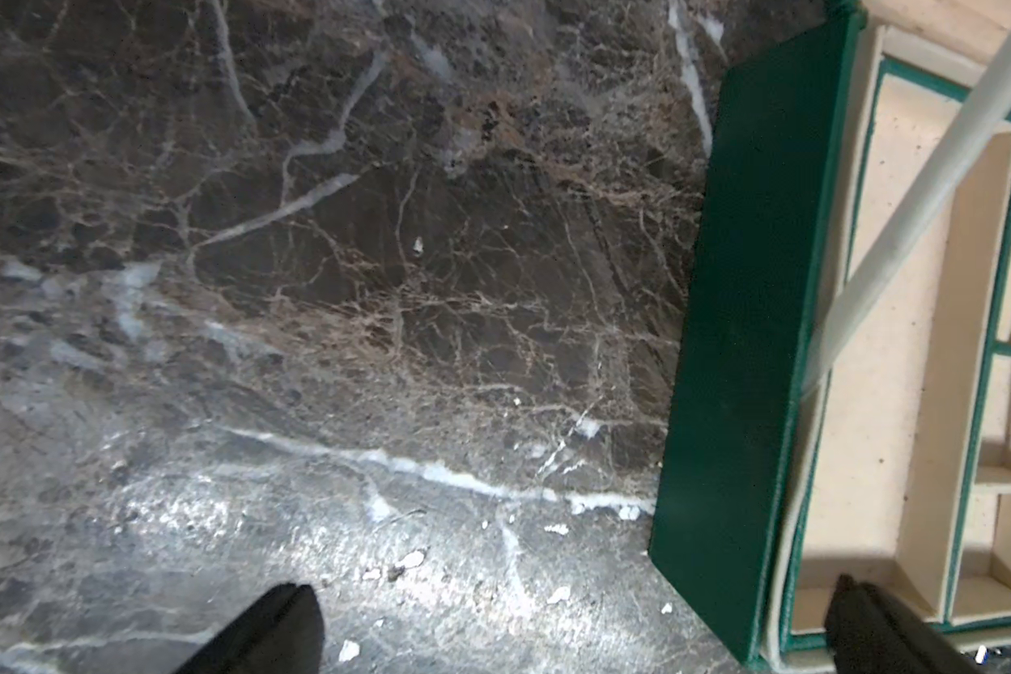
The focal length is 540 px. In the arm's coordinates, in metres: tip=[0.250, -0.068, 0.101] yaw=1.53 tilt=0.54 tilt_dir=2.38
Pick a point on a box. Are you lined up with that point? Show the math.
Box: pixel (728, 333)
Spot straight below the gripper: (475, 446)
Error right in the picture ≈ 0.077 m
Error up in the picture ≈ 0.034 m
Picture right, in the arm's axes = (cos(yaw), sin(yaw)) = (cos(1.53), sin(1.53)) = (0.041, 0.999)
Picture up, in the arm's axes = (-sin(yaw), cos(yaw)) = (-0.999, 0.041)
Move = error right × picture right + error up × picture up = 0.077 × (0.041, 0.999) + 0.034 × (-0.999, 0.041) = (-0.031, 0.078) m
New position = tip + move = (0.250, -0.068) + (-0.031, 0.078) = (0.219, 0.010) m
Distance to move = √((-0.031)² + 0.078²) = 0.084 m
Lined up (within 0.02 m)? 0.084 ≥ 0.02, so no
